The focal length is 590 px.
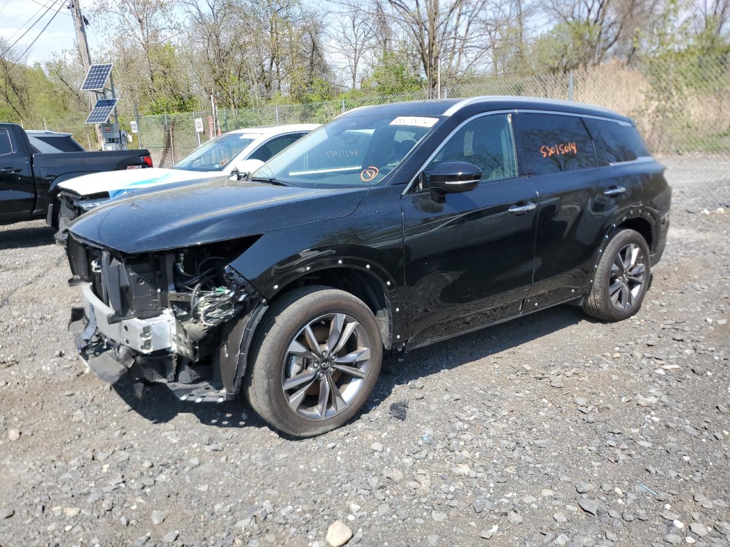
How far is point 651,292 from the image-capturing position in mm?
5941

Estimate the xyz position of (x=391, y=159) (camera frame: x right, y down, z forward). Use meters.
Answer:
(0.17, -0.74, 3.80)

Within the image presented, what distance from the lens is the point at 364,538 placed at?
2635mm

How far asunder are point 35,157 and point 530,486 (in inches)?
343

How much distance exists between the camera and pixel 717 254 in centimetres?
710

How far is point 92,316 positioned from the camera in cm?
356

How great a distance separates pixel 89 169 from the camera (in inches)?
360

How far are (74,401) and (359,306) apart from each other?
6.69 feet

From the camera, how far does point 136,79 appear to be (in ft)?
101

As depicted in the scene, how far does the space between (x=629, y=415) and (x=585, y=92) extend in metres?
11.5

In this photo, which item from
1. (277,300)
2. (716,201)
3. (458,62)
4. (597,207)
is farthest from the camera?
(458,62)

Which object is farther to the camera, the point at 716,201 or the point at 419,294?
the point at 716,201

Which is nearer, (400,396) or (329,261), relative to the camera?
(329,261)

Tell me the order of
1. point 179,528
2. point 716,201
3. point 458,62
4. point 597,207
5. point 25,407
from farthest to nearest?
1. point 458,62
2. point 716,201
3. point 597,207
4. point 25,407
5. point 179,528

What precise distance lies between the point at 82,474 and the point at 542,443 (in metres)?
2.52

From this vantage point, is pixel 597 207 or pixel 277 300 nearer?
pixel 277 300

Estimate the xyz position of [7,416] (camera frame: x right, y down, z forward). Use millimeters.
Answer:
(-2244, 896, 3686)

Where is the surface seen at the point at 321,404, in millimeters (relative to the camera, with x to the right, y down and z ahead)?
(-253, 758, 3404)

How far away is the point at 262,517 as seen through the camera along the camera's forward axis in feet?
9.11

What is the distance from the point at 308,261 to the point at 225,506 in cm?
130

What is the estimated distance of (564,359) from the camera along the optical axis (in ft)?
14.6

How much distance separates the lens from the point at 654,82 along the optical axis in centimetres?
1338

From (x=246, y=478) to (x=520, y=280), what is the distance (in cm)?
232
